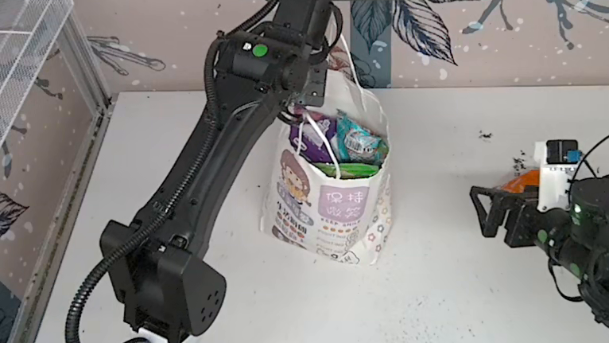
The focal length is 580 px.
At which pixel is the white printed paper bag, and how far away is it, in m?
(344, 220), 0.845 m
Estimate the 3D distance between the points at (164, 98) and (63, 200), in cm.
28.4
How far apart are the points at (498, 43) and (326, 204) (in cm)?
58.1
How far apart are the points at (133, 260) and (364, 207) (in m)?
0.360
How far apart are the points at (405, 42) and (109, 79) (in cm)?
63.5
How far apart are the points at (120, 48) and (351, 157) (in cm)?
58.0
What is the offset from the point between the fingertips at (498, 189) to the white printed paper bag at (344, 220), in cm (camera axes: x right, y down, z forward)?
-22.1, 4.6, 1.4
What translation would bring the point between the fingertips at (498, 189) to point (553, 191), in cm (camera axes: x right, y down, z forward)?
4.4, -0.6, -10.2
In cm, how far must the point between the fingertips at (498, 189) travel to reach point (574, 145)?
14.3
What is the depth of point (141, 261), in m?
0.575
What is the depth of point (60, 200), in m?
1.125
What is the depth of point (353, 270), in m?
0.970
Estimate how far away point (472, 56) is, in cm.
120.6
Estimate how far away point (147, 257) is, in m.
0.578
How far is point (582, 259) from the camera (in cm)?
66.2
